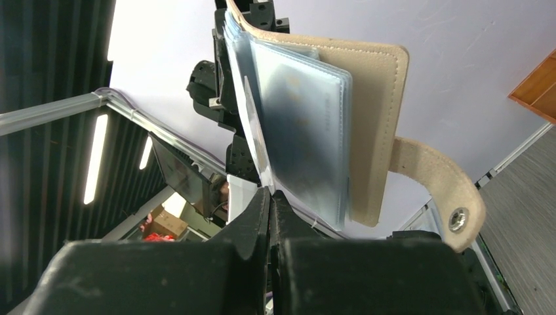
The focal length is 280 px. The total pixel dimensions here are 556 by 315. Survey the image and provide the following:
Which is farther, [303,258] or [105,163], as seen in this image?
[105,163]

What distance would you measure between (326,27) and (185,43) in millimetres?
349

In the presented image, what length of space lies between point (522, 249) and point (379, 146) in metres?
0.443

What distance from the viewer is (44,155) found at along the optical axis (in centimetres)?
242.8

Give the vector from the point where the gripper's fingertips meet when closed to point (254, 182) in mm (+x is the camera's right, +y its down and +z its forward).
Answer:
(-24, 11, 246)

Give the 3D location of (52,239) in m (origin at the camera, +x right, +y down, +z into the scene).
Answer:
(-2.405, 0.847, 3.042)

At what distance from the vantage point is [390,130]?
0.386 ft

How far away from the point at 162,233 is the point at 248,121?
442.3cm

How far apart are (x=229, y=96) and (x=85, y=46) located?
104.77 inches

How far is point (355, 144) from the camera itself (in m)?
0.132

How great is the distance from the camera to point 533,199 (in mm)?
436

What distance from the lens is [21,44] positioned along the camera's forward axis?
184.1 cm

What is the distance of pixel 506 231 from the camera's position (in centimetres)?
44.9

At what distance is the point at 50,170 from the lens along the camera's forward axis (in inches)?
101.00

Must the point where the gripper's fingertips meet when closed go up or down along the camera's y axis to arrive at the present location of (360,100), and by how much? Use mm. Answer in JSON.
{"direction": "up", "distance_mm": 44}

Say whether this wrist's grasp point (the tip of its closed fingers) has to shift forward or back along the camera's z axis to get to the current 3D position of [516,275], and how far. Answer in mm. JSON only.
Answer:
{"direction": "forward", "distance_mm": 245}

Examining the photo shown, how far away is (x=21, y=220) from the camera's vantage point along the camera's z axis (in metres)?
2.551

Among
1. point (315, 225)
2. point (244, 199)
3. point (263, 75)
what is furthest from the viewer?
point (315, 225)

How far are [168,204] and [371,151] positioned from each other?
4.626 meters

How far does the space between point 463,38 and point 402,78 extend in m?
0.578

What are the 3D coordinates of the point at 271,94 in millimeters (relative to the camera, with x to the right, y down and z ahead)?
(-2, -34, 146)

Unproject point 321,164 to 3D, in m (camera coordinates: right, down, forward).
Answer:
(0.024, 0.002, 0.146)

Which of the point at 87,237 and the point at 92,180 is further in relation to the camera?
the point at 87,237

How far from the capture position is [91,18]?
220.4 cm

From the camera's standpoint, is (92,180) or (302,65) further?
(92,180)

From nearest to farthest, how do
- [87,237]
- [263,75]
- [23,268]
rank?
1. [263,75]
2. [23,268]
3. [87,237]

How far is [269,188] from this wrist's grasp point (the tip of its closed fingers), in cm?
1.0
